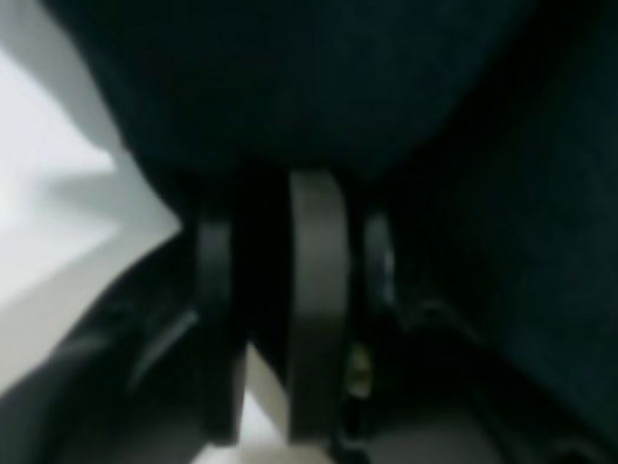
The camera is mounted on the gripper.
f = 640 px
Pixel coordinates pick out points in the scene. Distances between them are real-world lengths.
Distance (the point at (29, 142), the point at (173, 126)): 1 in
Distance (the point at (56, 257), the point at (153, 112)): 1 in
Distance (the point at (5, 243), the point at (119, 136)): 1 in
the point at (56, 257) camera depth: 4 in
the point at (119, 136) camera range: 4 in
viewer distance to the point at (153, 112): 4 in
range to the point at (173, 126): 4 in
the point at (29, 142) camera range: 4 in
